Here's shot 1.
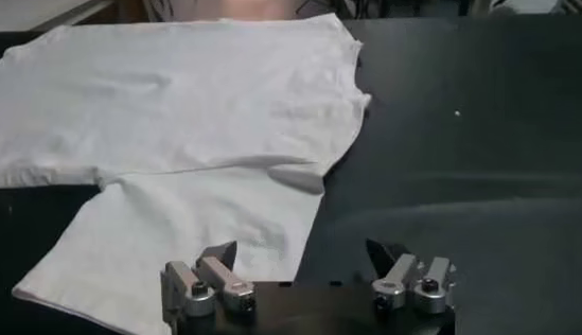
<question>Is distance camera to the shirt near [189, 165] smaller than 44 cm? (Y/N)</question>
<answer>Y</answer>
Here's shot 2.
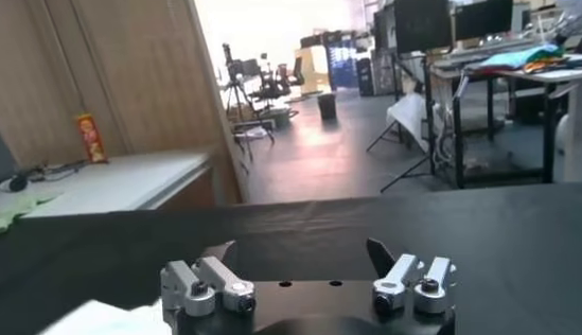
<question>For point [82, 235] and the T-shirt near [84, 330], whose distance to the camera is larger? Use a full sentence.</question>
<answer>Seen from the camera, of point [82, 235] and the T-shirt near [84, 330] the further one is point [82, 235].</answer>
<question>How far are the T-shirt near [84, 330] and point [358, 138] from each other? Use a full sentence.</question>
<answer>The straight-line distance between the T-shirt near [84, 330] and point [358, 138] is 372.8 cm.</answer>
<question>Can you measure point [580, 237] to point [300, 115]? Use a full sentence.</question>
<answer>Taking depth into account, point [580, 237] and point [300, 115] are 559.2 cm apart.</answer>
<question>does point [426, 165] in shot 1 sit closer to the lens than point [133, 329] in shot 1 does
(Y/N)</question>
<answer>N</answer>
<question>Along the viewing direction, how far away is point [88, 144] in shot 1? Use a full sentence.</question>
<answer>The camera's distance to point [88, 144] in shot 1 comes out to 37.3 cm.</answer>
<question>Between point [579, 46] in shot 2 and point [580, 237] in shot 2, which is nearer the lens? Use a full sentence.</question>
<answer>Weighing point [580, 237] in shot 2 against point [579, 46] in shot 2 for camera distance, the nearer is point [580, 237] in shot 2.</answer>
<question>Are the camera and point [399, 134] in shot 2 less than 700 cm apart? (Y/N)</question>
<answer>Y</answer>
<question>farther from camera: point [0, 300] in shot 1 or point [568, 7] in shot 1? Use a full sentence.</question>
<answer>Measured from the camera, the farther of point [0, 300] in shot 1 and point [568, 7] in shot 1 is point [568, 7] in shot 1.</answer>
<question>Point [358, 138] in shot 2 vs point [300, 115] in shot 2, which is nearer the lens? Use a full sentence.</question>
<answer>Of the two, point [358, 138] in shot 2 and point [300, 115] in shot 2, the one nearest the camera is point [358, 138] in shot 2.</answer>
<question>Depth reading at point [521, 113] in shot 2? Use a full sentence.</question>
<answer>In camera coordinates, point [521, 113] in shot 2 has a depth of 341.3 cm.</answer>
